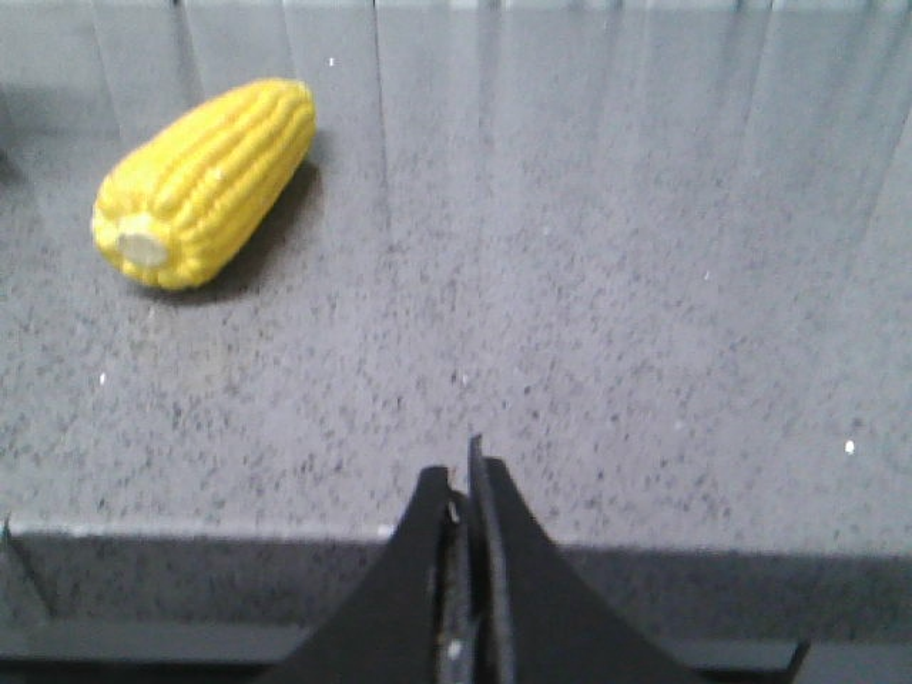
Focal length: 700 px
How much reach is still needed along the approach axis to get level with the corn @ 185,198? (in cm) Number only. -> 15.1
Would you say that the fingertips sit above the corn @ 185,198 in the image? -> no
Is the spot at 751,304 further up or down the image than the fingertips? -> up
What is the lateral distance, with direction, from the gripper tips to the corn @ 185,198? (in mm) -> 98 left
